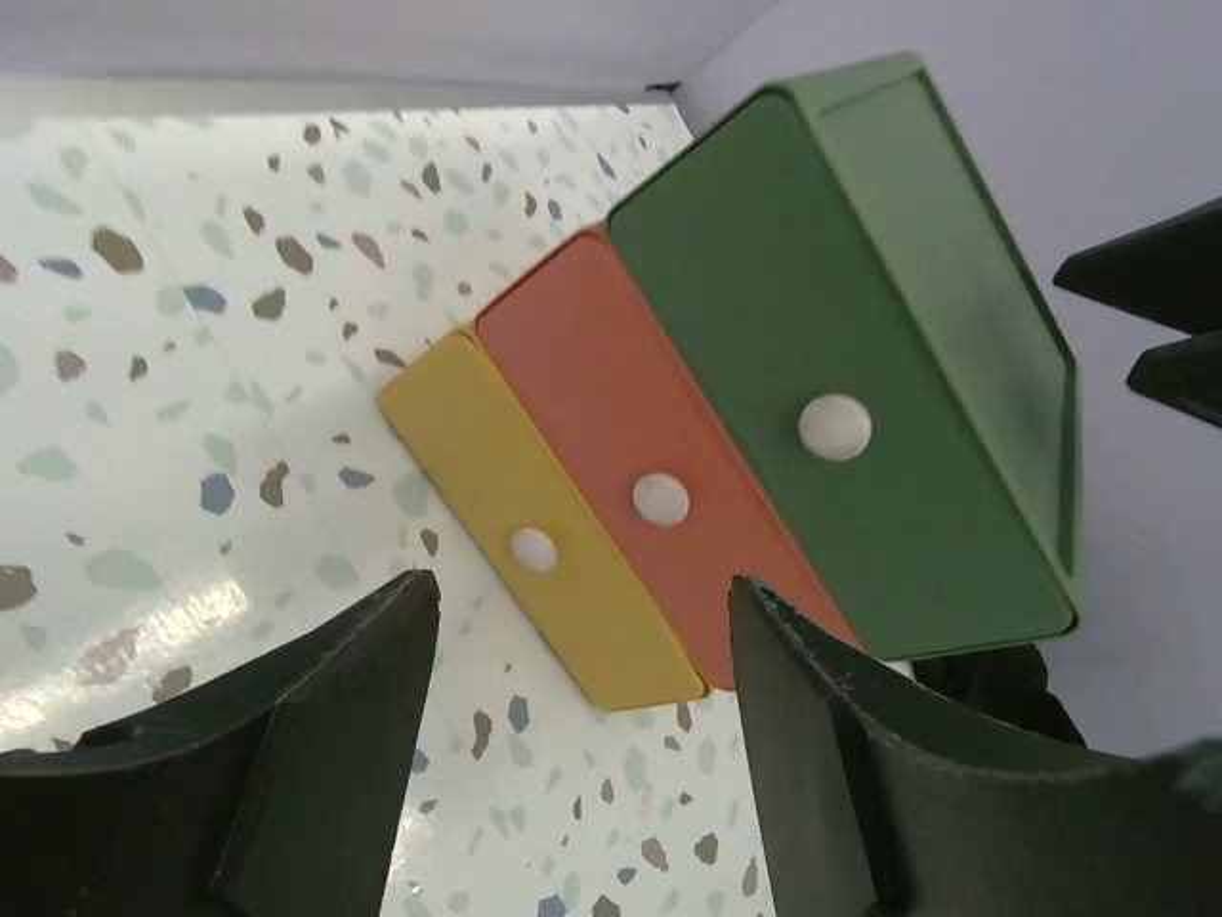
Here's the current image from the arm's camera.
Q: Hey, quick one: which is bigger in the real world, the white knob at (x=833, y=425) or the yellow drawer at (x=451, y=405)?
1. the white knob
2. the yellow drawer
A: 2.
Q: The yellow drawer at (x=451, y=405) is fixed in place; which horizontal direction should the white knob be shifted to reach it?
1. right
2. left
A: 2.
